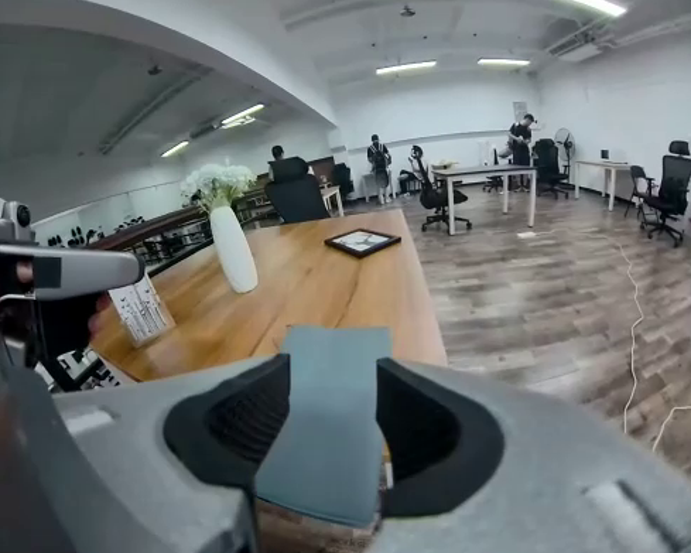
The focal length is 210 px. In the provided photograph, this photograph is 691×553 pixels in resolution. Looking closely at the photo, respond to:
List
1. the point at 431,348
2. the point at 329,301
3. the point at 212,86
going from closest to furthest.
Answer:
the point at 431,348 < the point at 329,301 < the point at 212,86

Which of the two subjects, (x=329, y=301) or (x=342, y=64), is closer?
(x=329, y=301)

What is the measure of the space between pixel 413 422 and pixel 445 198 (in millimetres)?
2887

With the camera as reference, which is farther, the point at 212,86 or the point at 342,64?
the point at 342,64

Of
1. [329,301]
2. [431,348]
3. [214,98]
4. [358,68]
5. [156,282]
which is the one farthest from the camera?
[358,68]

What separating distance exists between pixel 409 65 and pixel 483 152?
2639 millimetres

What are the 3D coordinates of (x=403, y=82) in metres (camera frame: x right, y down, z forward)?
(1.538, -4.748, 3.987)

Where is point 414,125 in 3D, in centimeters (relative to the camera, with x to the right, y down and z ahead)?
(181.1, -375.3, 448.0)

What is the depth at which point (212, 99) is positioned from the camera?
3.169 m

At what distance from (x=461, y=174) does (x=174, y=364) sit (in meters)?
2.846

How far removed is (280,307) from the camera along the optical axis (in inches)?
15.99

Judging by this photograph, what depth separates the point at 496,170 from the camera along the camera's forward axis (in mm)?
2075

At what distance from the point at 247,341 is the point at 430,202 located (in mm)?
2805

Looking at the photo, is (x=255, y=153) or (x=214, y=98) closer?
(x=214, y=98)

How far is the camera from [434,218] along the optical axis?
2933 mm

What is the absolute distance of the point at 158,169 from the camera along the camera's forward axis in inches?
168.37

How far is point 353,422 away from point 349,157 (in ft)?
19.880

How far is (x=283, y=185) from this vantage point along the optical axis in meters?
1.355

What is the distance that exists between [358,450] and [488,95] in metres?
6.612

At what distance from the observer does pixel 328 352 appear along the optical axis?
0.276m

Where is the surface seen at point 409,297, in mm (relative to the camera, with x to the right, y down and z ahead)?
(111, 38, 368)

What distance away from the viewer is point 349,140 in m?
5.019

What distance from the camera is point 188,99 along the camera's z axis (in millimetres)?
2813
